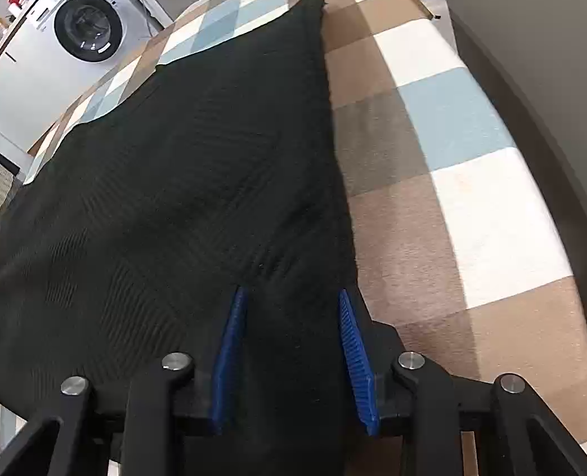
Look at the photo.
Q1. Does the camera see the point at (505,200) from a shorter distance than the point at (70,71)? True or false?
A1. True

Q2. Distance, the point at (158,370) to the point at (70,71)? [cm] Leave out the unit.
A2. 293.3

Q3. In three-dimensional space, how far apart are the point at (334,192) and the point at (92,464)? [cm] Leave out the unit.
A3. 14.9

